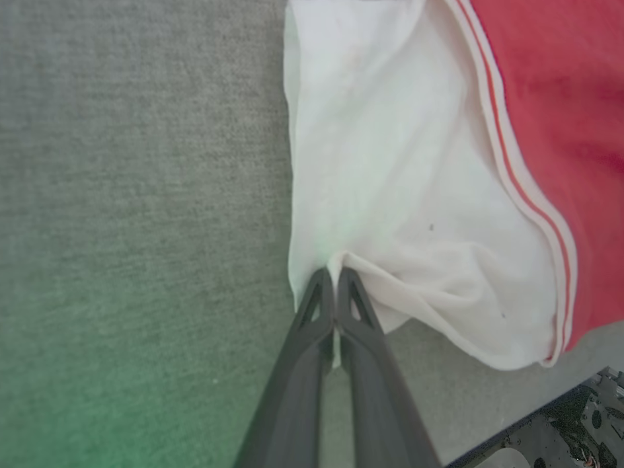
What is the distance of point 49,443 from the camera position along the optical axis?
79 millimetres

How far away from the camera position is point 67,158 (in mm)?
79

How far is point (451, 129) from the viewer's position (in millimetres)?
105

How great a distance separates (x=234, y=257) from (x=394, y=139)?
5.9 cm

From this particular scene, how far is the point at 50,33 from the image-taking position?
0.252 ft

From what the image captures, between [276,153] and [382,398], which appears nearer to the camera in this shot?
[382,398]

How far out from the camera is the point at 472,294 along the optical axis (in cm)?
10.4

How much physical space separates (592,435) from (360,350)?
1.733ft

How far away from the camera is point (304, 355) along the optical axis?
0.226 ft

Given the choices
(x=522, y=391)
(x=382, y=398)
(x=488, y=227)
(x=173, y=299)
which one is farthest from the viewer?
(x=522, y=391)

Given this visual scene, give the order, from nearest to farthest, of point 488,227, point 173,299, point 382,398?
point 382,398 → point 173,299 → point 488,227

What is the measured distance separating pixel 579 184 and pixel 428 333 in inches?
3.53

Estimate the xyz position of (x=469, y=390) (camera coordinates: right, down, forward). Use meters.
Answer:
(0.063, 0.063, 0.125)

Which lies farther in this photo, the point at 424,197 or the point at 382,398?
the point at 424,197

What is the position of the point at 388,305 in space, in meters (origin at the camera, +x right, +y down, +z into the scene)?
(0.024, 0.022, 0.100)

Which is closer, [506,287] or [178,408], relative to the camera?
[178,408]

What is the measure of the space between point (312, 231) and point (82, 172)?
5.7 centimetres

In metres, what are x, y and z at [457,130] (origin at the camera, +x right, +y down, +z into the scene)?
(0.050, -0.036, 0.106)

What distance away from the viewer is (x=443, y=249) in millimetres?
103

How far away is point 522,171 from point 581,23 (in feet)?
0.255

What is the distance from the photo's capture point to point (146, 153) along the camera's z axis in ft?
0.271

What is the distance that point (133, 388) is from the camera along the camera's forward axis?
8.3 cm
